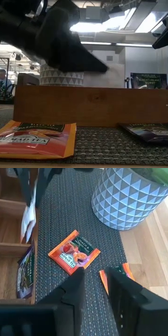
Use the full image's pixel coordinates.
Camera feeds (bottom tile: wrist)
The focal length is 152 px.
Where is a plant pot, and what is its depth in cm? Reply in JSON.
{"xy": [131, 196], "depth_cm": 25.7}
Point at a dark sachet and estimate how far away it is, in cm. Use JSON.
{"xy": [25, 273], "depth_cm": 20.0}
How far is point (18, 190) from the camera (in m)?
0.30
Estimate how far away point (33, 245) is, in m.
0.20
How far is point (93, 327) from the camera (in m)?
0.23
